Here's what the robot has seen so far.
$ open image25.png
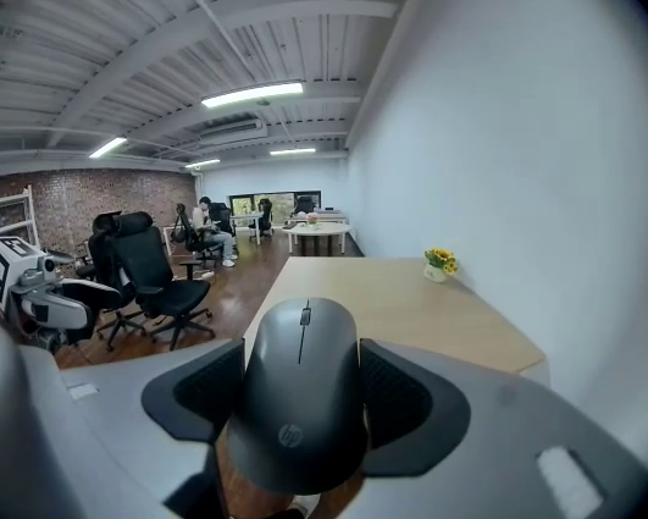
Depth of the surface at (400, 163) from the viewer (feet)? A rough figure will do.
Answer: around 5 feet
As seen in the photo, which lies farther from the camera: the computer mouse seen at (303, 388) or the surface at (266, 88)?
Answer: the surface at (266, 88)
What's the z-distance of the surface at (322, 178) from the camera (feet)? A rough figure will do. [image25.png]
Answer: around 19 feet
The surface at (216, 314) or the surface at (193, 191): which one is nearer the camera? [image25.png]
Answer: the surface at (216, 314)
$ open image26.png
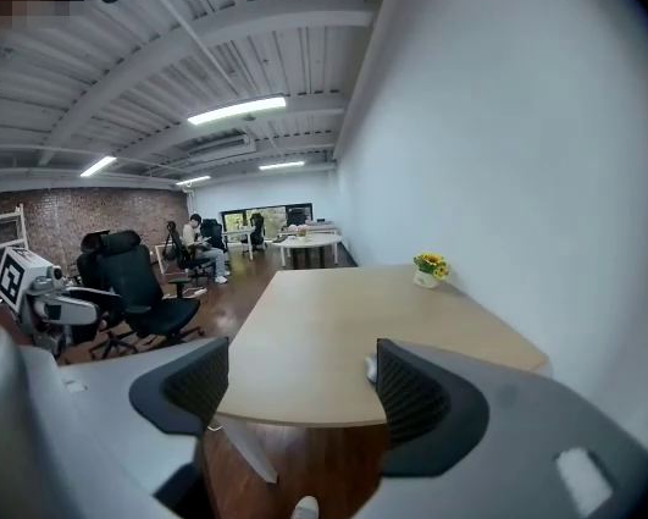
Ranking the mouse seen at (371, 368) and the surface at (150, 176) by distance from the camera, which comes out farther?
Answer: the surface at (150, 176)
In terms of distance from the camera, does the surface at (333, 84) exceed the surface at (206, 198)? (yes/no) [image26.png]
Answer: no
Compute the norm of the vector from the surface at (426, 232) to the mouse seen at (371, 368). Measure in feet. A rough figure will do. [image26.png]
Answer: around 3 feet
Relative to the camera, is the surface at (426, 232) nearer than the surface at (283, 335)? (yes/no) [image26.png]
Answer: no
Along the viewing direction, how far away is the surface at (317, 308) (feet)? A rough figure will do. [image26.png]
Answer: around 3 feet
